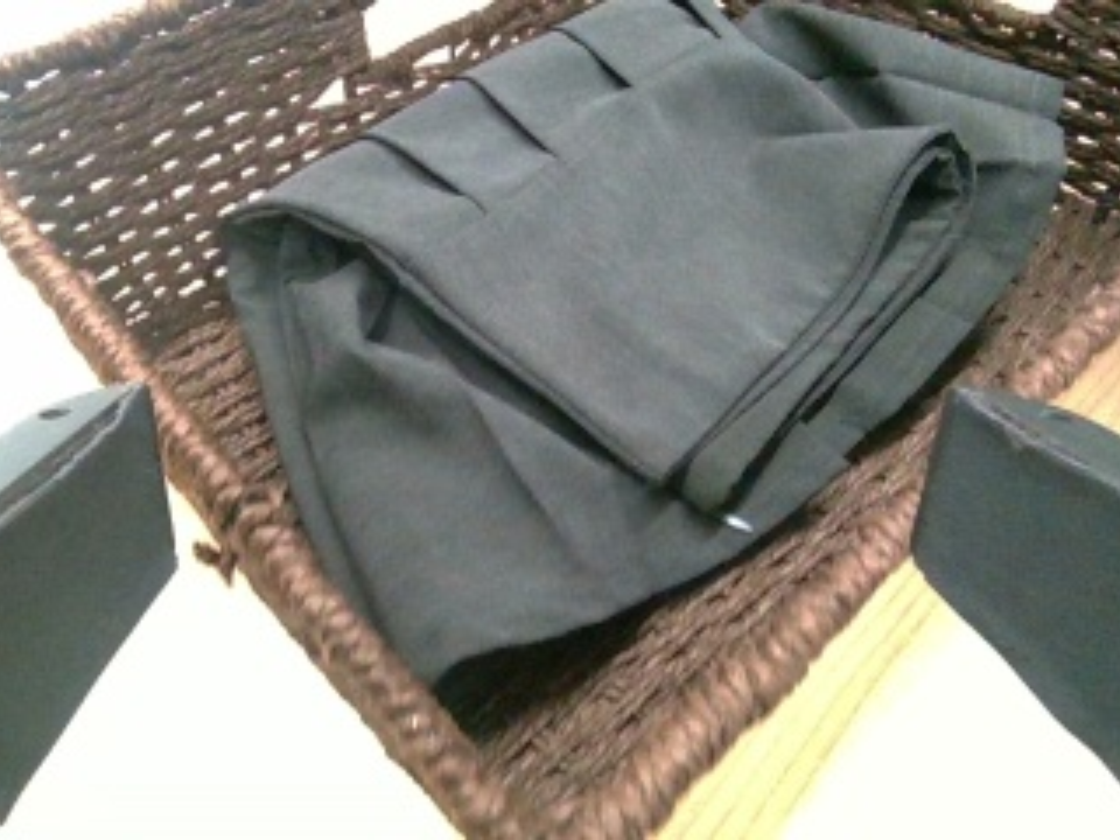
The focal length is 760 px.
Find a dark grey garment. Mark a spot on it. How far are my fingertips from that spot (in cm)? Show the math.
Where the fingertips would meet: at (561, 433), depth ≈ 11.2 cm
Dark grey garment: at (600, 295), depth ≈ 26.3 cm
Forward = object depth - fingertip depth = 26.3 - 11.2 = 15.1 cm
Right of the fingertips ≈ 2.7 cm
Down from the fingertips ≈ -4.5 cm
Straight-line distance = √(forward² + right² + down²) = √(15.1² + 2.7² + (-4.5)²) = 16.0 cm
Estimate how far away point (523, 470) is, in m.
0.23
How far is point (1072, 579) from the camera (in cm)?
7.0
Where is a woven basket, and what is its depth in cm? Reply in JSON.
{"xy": [110, 138], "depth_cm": 25.6}
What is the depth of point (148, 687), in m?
0.24
